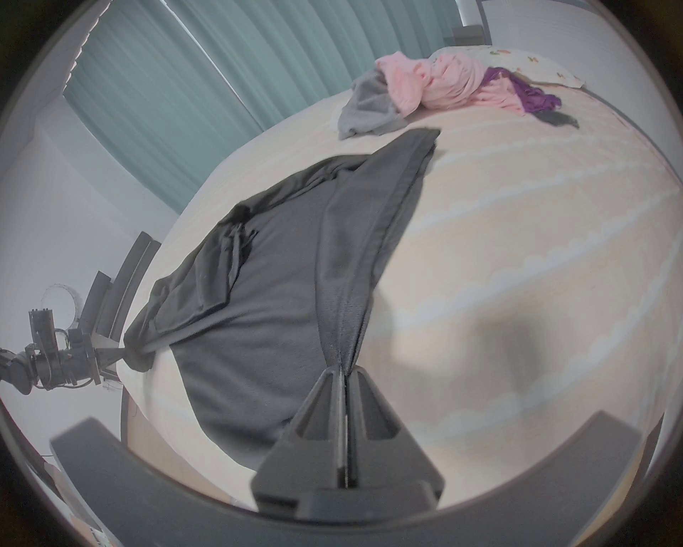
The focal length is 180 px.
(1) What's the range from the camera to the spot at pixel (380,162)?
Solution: 0.172 meters
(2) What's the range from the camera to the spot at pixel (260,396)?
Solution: 0.120 meters
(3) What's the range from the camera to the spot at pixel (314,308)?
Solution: 0.145 meters
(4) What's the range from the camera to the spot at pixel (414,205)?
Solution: 0.160 meters
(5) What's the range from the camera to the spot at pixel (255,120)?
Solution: 1.119 meters
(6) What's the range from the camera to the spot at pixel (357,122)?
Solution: 0.273 meters
